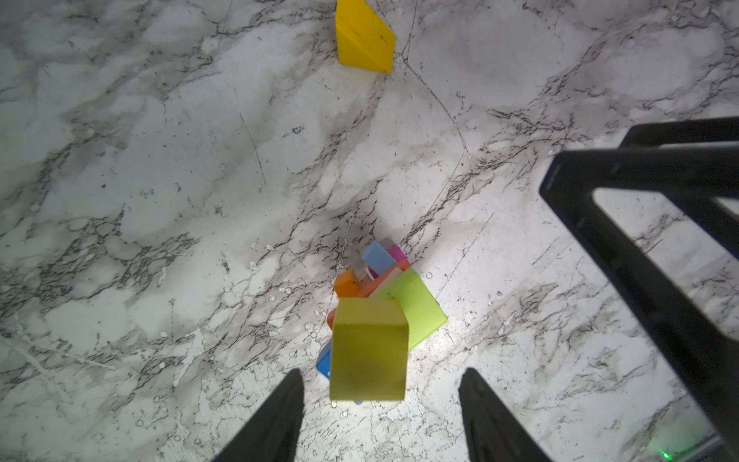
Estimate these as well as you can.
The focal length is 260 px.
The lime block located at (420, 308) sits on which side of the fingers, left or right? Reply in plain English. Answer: Relative to the gripper, the lime block located at (420, 308) is on the right.
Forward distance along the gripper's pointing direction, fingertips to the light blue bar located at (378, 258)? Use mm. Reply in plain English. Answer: Counting only the direction the gripper points, the light blue bar located at (378, 258) is ahead of the jaw tips by 86 mm.
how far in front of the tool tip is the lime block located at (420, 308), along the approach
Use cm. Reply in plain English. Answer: The lime block located at (420, 308) lies ahead of the gripper tips, along the gripper axis, by 4 cm.
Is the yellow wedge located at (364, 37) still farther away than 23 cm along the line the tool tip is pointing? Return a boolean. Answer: false
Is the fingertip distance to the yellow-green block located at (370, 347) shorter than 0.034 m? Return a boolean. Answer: true
